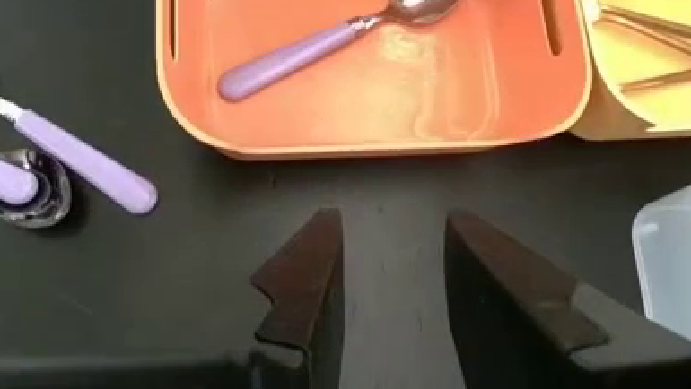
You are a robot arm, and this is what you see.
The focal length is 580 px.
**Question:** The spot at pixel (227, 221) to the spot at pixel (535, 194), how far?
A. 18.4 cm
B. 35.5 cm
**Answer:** A.

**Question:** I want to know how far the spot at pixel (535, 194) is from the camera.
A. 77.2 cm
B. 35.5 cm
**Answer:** B.

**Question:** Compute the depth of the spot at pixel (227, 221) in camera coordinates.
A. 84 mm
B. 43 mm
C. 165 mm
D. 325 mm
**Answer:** D.

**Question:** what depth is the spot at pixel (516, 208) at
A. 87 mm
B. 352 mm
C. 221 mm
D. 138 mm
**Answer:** B.

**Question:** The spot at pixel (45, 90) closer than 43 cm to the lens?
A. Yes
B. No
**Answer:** A.

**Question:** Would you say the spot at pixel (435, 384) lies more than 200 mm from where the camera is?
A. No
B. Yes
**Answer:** B.

